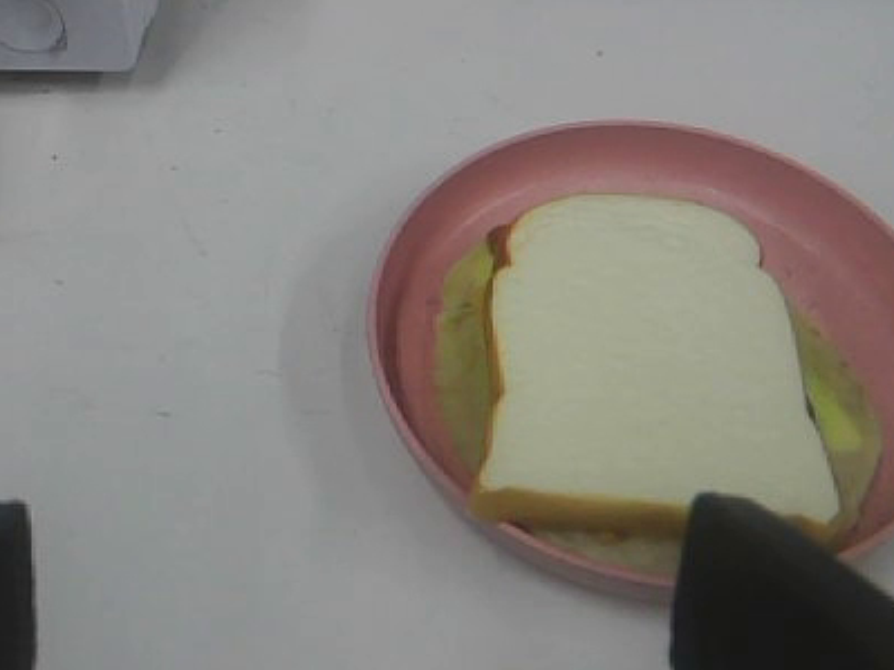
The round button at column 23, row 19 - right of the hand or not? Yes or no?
No.
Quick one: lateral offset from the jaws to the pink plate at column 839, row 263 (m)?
Should be 0.194 m to the right.
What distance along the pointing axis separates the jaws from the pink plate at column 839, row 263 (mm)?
Approx. 305 mm.
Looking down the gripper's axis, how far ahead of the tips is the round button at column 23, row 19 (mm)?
The round button at column 23, row 19 is 411 mm ahead.
